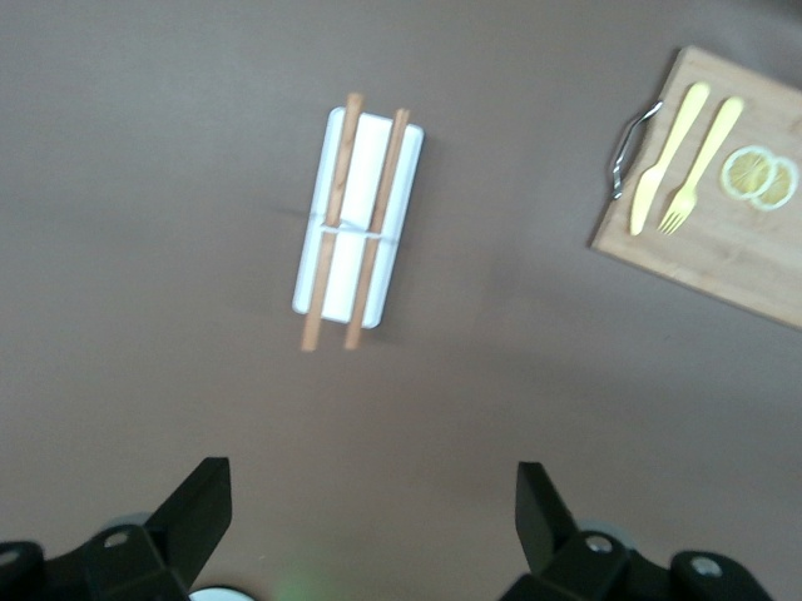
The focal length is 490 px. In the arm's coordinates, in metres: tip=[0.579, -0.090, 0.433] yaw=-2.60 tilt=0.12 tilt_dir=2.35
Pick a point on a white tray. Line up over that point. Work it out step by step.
White tray: pixel (360, 188)
Where the gripper would land: (385, 285)
Error right in the picture ~ -0.024 m
Error up in the picture ~ 0.114 m
Picture right, in the arm's axes = (cos(yaw), sin(yaw)) = (cos(-2.60), sin(-2.60)) = (-0.857, -0.516)
Picture up, in the arm's axes = (-sin(yaw), cos(yaw)) = (0.516, -0.857)
Move = error right * picture right + error up * picture up = -0.024 * (-0.857, -0.516) + 0.114 * (0.516, -0.857) = (0.079, -0.085) m
Goal = tip + move = (0.579, -0.090) + (0.079, -0.085) = (0.658, -0.175) m
Distance to move = sqrt(0.079**2 + (-0.085)**2) = 0.116 m
Already lined up (within 0.02 m)? 0.116 >= 0.02, so no
